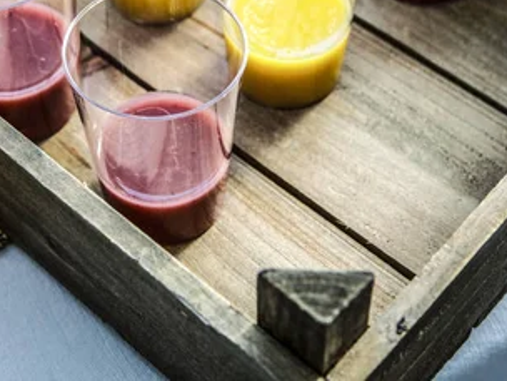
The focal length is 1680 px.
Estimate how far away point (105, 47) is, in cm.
77.7
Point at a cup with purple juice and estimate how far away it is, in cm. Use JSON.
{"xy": [165, 114], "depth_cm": 72.6}
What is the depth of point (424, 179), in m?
0.721
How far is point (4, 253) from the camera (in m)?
0.723
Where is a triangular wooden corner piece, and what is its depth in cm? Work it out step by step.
Location: (314, 311)
Edges: (259, 299), (367, 321)
Size in pixels = sqrt((367 - 259)^2 + (321 - 299)^2) = 110 px
True size: about 3.8 cm
Distance from the camera = focal length * true size / size in pixels = 1680 * 3.8 / 110 = 58.0 cm
